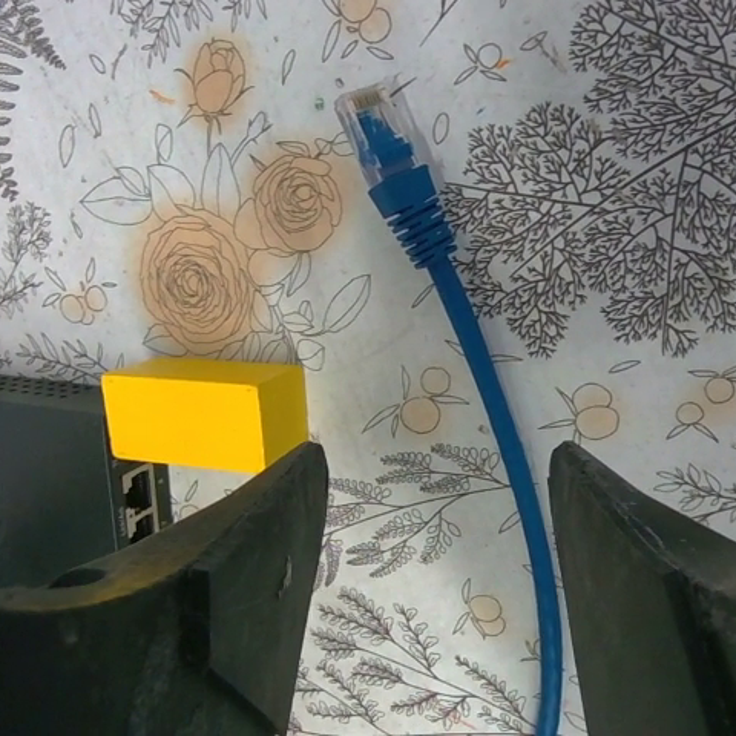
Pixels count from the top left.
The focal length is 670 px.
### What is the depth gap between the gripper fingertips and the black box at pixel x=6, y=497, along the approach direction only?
19 mm

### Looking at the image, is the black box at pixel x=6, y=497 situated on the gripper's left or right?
Left

